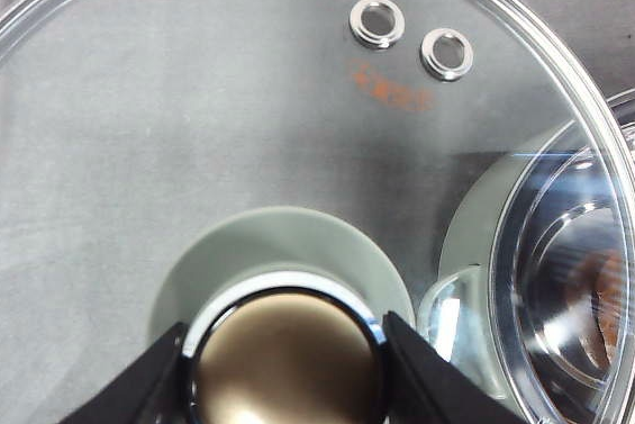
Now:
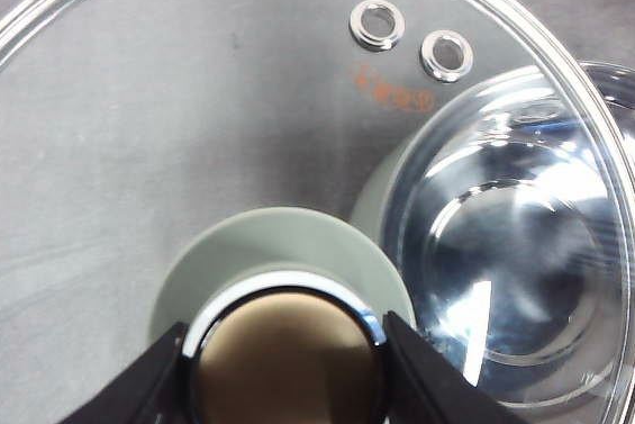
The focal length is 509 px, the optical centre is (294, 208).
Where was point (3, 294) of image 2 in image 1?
[103, 259]
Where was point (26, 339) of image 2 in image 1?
[120, 304]
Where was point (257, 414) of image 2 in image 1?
moved
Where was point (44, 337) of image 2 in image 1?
[136, 305]
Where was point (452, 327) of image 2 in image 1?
[548, 349]
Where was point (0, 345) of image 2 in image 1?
[96, 307]
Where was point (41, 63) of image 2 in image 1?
[156, 43]
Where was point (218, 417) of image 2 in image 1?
moved
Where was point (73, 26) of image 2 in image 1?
[189, 9]
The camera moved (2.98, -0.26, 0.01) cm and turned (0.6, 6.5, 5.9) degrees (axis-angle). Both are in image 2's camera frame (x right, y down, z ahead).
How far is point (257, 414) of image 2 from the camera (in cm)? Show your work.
In image 1: it moved, so can't triangulate
Estimated depth ≈ 10.0 cm
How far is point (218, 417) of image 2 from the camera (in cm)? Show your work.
In image 1: it moved, so can't triangulate
Estimated depth ≈ 9.9 cm
